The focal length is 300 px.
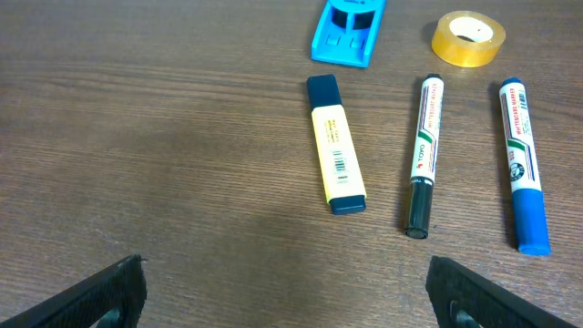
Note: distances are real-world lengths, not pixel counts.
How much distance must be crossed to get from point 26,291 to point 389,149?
0.260 metres

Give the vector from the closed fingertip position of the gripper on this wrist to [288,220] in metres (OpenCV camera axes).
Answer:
(0.000, 0.004, 0.103)

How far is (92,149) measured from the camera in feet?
0.795

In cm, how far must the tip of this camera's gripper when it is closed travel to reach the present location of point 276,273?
9.2

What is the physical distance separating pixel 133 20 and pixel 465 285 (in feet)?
1.305

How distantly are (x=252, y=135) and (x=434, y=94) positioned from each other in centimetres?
14.6

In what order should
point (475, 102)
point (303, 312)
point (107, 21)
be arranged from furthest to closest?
point (107, 21), point (475, 102), point (303, 312)

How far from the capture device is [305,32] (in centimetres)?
30.3

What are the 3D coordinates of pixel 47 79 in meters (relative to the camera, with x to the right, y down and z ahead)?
(-0.242, -0.084, 0.294)

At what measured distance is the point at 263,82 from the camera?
269mm

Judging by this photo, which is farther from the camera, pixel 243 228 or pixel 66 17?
pixel 66 17

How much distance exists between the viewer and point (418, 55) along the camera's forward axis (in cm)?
27.3

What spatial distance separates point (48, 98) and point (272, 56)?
8.57 inches

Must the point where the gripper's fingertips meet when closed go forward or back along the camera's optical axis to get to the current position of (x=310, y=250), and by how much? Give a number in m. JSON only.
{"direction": "forward", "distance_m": 0.092}

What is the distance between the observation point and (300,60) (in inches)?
11.06

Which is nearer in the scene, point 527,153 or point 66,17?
point 527,153

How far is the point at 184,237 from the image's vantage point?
0.647 ft

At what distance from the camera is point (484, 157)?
0.697ft

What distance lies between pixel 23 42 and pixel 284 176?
34.9 centimetres

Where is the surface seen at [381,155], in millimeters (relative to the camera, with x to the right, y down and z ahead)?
(69, -6, 219)

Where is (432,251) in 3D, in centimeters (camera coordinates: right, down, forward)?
(8.8, 5.4, 18.1)

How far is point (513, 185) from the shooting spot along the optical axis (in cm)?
19.1

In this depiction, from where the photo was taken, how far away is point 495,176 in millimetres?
204

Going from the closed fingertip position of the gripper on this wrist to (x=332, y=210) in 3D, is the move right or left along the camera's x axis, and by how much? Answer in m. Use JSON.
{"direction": "right", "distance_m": 0.029}

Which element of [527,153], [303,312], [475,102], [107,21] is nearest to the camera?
[303,312]

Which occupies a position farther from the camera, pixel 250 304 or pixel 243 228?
pixel 243 228

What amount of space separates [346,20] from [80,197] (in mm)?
271
